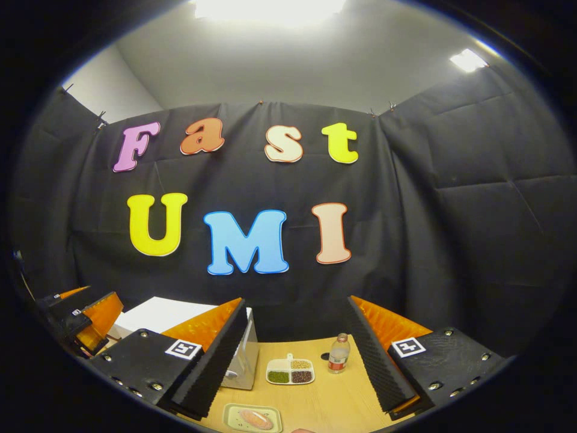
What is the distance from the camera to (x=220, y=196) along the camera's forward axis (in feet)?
2.484

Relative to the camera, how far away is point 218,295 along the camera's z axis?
70.7 cm

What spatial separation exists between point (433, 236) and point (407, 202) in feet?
0.666

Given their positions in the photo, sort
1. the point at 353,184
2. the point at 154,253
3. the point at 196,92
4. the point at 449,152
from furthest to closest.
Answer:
the point at 196,92, the point at 353,184, the point at 154,253, the point at 449,152

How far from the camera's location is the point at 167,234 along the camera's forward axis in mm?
696

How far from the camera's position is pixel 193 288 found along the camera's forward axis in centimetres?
69.2

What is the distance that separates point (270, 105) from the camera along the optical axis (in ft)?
2.826

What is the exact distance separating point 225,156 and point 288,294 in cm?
72.6

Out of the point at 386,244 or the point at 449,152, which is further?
the point at 386,244

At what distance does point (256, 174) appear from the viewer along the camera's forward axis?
2.594 ft

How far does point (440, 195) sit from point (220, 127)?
997 millimetres

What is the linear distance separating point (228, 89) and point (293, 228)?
203.8 cm

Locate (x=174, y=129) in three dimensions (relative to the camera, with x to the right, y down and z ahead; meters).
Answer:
(-0.579, -0.497, 0.753)

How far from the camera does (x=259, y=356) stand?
1.708 feet

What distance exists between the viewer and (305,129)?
862 millimetres

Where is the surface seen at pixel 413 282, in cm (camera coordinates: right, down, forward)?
(48.6, 29.2, 59.4)

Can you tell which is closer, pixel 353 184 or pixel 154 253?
pixel 154 253

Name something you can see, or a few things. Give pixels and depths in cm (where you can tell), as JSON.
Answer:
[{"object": "plate", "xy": [253, 417]}, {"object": "small bottle", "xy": [338, 353], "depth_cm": 39.1}]
